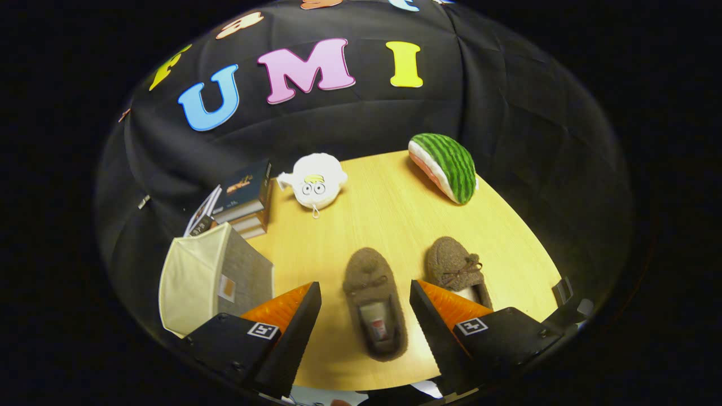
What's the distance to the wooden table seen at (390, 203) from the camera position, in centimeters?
50.1 centimetres
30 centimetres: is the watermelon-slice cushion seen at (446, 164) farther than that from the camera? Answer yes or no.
Yes
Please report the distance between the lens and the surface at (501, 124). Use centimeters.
61.7 centimetres
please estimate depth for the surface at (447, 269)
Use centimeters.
25.7 centimetres
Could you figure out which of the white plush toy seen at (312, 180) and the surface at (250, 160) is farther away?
The surface at (250, 160)
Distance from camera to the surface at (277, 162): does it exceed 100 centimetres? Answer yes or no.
No
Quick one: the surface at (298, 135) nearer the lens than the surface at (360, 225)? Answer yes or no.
No
